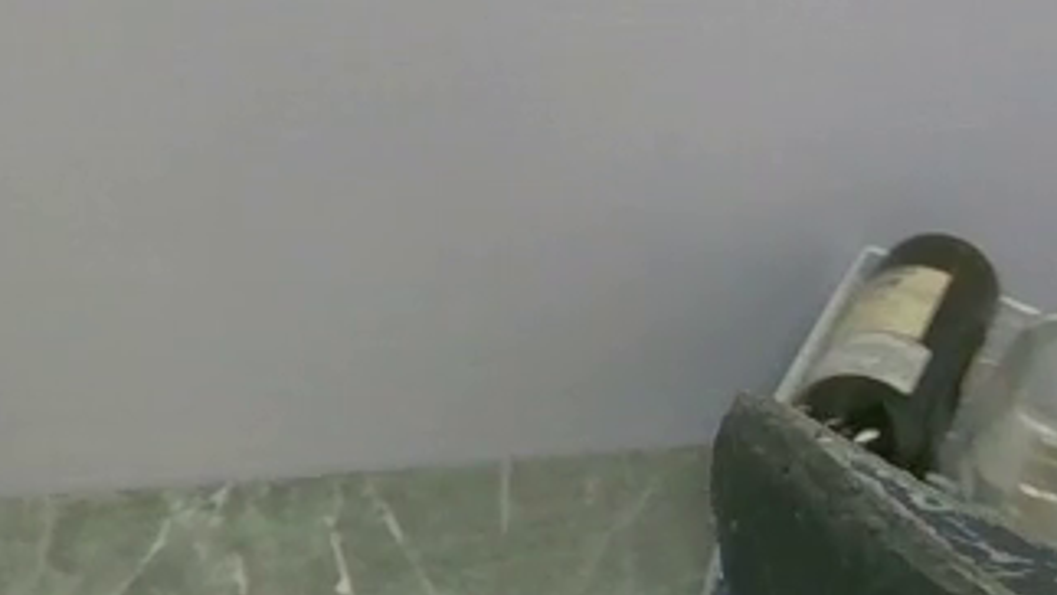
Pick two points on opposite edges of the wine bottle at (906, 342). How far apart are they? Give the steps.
True size ~ 6.7 cm
Edge pixels: (846, 314), (967, 371)
Apparent size = sqrt((967 - 846)**2 + (371 - 314)**2) = 134 px
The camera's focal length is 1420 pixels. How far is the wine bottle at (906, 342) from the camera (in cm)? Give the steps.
Distance = focal length * true size / apparent size = 1420 * 6.7 / 134 = 71.0 cm
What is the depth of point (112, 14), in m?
0.682
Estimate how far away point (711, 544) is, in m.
0.854
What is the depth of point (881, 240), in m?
0.871
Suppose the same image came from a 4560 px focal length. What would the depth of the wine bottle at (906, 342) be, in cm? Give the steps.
Distance = focal length * true size / apparent size = 4560 * 6.7 / 134 = 228.0 cm
